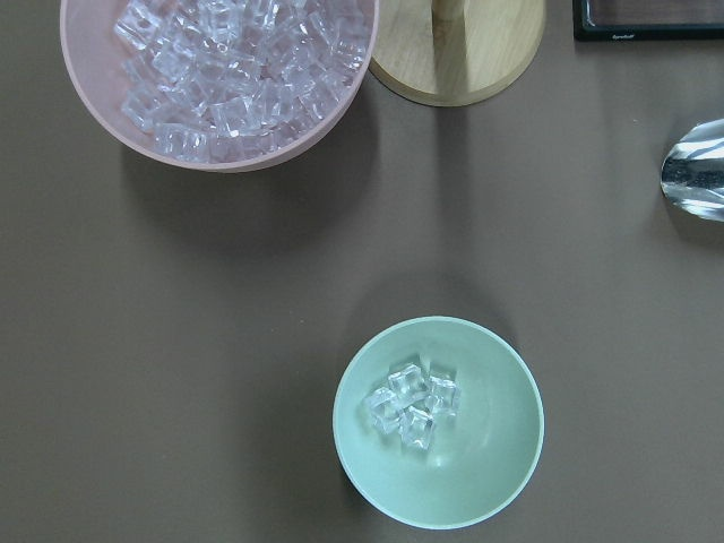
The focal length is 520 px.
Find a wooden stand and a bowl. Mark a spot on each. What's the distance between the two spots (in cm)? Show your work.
Wooden stand: pixel (444, 51), depth ~ 40.0 cm
Bowl: pixel (479, 463), depth ~ 37.5 cm
Offset in the image plane ~ 30.7 cm
Depth offset = 40.0 - 37.5 = 2.5 cm
Distance = sqrt(offset in the image plane**2 + depth offset**2) = sqrt(30.7**2 + 2.5**2) = 30.8 cm
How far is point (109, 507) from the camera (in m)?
0.40
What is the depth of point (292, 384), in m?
0.40
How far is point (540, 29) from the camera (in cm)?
40.1
